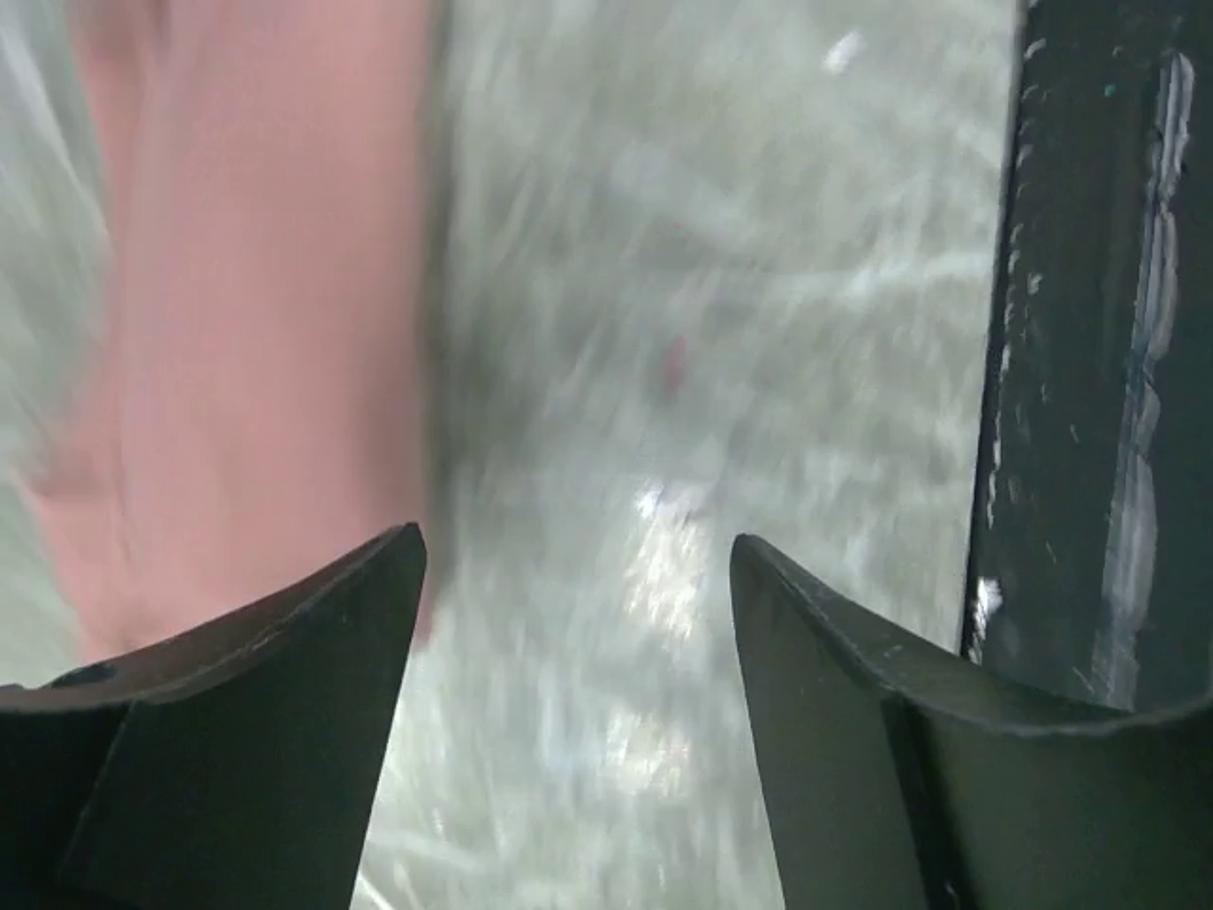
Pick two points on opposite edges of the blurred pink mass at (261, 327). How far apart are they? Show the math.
True size ≈ 10.2 cm
Edge pixels: (109, 327), (418, 328)
Size in the image = √((418 − 109)² + (328 − 327)²) = 309 px
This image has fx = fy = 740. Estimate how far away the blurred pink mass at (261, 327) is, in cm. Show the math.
Depth = focal length × true size / size in the image = 740 × 10.2 / 309 = 24.4 cm
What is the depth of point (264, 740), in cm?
8.3
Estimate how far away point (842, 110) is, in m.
0.28
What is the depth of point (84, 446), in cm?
24.8
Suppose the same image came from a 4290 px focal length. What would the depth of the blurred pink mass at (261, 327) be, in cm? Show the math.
Depth = focal length × true size / size in the image = 4290 × 10.2 / 309 = 141.6 cm
